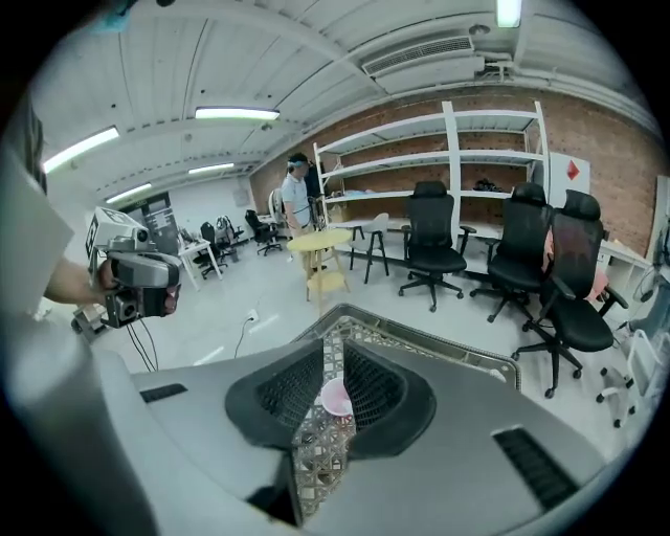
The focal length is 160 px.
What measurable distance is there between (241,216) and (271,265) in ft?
12.92

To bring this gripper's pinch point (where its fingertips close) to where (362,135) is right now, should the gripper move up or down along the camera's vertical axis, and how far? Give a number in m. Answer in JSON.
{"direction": "up", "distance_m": 1.761}

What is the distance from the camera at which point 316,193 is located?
3006 mm

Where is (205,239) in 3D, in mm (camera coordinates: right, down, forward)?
(-2887, -584, 2960)

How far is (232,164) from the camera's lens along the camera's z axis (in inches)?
143.81

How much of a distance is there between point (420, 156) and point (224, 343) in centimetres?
286.2

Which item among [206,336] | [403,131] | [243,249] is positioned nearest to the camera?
[206,336]

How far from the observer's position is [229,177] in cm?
483.5

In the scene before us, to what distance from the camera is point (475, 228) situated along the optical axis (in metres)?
1.48

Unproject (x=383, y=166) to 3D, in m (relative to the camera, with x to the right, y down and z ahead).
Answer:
(0.757, -1.515, 2.158)

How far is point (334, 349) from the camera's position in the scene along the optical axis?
444 mm

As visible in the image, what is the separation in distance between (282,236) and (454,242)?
4547mm

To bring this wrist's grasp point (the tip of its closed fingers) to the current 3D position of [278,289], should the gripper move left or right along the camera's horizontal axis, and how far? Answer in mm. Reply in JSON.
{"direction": "left", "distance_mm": 776}

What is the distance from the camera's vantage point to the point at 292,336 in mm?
1342

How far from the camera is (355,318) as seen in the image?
546 millimetres

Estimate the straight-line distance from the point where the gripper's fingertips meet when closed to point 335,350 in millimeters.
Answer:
389

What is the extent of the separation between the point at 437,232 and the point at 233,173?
21.143ft

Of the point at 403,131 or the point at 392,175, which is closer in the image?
the point at 403,131

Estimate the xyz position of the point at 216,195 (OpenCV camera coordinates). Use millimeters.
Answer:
(-4265, -2526, 4665)

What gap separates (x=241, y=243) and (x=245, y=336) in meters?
5.16

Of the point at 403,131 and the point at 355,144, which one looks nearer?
the point at 403,131

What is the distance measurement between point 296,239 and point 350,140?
1.67m

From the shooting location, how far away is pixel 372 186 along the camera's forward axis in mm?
2560

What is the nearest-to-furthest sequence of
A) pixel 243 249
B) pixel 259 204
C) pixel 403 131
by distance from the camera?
pixel 403 131 < pixel 243 249 < pixel 259 204

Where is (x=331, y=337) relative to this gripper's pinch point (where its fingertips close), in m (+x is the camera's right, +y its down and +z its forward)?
(-0.003, 0.181, 0.378)

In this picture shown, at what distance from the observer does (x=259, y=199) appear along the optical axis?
541.5cm

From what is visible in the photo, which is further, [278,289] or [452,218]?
[278,289]
